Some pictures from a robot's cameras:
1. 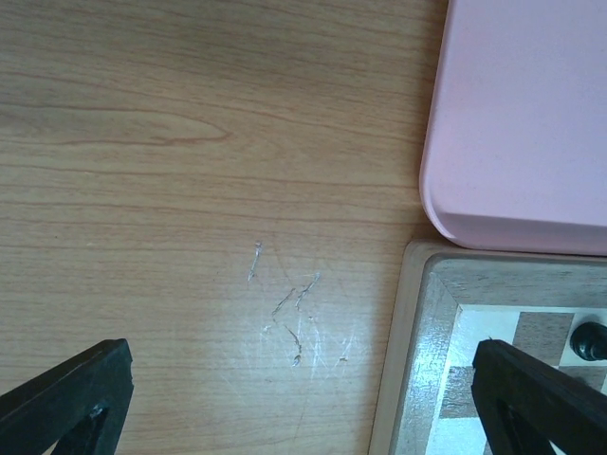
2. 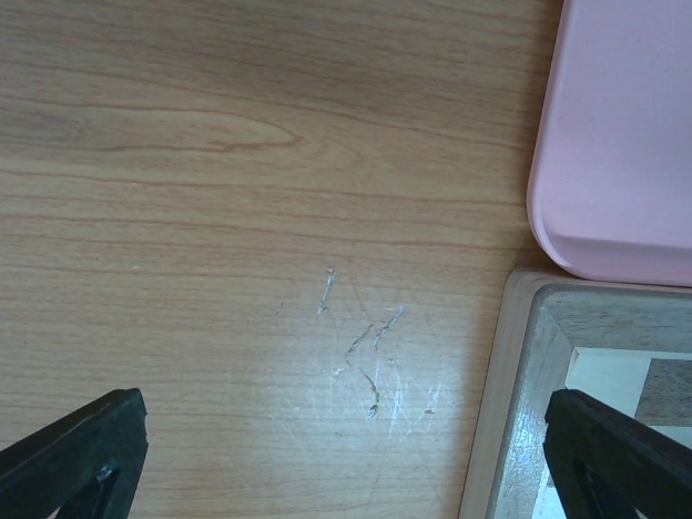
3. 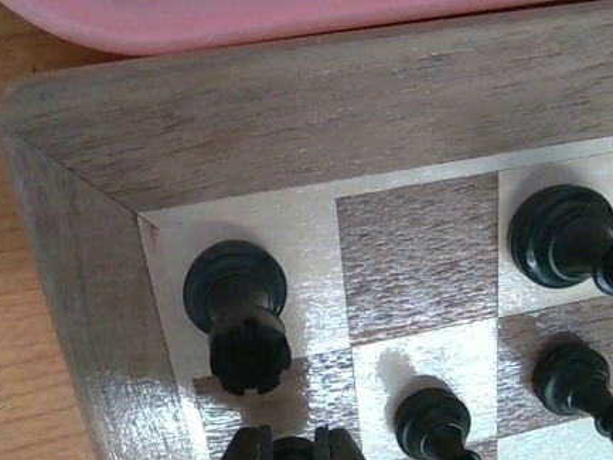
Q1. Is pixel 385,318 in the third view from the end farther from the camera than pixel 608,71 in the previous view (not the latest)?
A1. yes

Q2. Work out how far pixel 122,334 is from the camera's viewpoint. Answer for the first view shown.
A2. 17.5 centimeters

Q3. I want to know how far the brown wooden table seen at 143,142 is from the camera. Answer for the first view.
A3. 15.6 centimeters

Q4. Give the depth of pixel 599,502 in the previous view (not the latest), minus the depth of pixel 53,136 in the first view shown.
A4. -7.1 centimeters

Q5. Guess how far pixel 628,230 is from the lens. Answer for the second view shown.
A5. 17.6 centimeters

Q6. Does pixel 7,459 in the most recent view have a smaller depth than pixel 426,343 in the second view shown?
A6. yes

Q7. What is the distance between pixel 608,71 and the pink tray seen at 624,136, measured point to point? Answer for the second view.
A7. 2.6 centimeters

